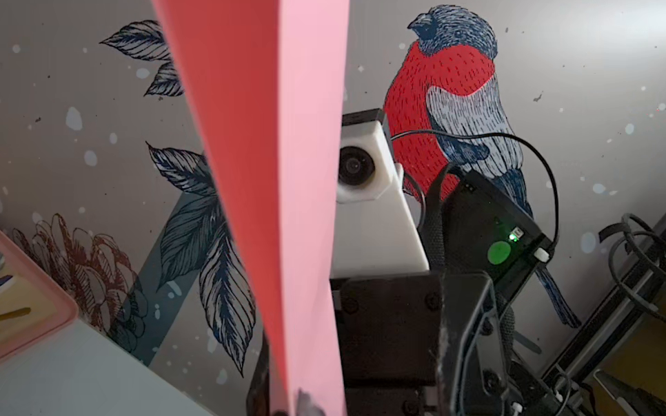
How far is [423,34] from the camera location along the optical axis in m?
0.622

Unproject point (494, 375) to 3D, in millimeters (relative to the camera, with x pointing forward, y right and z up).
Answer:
(225, 72, -70)

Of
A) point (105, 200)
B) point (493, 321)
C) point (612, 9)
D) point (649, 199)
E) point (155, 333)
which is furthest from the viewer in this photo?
point (155, 333)

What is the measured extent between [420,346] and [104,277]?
66.3 cm

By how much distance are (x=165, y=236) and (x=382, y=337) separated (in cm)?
56.1

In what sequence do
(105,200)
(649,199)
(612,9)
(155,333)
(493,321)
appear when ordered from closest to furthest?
1. (493,321)
2. (612,9)
3. (649,199)
4. (105,200)
5. (155,333)

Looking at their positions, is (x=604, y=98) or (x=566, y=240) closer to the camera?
(x=604, y=98)

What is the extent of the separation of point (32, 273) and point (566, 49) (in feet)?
2.696

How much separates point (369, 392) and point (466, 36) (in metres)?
0.505

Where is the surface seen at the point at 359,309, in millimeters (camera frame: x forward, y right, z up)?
(244, 12, -47)

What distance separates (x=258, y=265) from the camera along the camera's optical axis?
76 mm

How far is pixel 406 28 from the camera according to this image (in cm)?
62.1

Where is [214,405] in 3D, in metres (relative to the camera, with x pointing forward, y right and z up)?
(0.791, -0.202, -0.306)

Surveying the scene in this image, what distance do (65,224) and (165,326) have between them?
0.745ft

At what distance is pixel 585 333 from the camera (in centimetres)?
69.1

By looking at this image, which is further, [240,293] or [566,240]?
[240,293]

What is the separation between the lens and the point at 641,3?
0.593m

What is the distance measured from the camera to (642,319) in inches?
26.30

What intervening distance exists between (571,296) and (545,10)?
1.209ft

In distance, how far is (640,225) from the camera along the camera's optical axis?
1.940 feet

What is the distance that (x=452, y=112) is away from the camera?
645 millimetres

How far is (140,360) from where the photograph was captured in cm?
78.1

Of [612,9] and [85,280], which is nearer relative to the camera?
[612,9]
